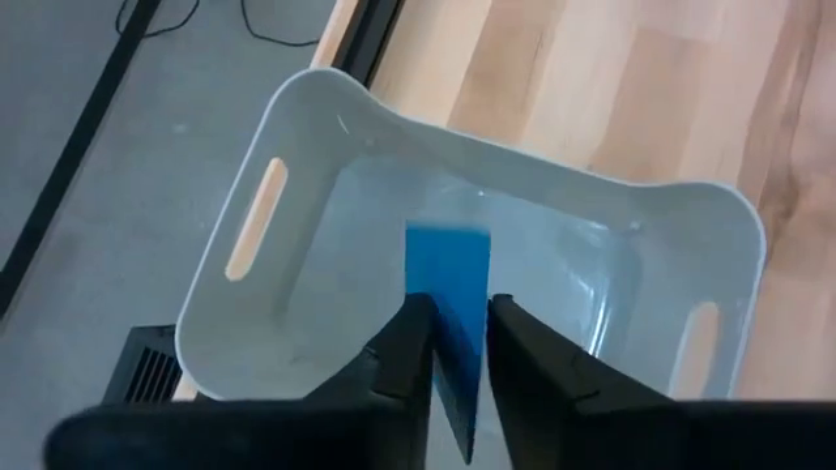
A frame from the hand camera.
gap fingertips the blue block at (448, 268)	1.7 cm
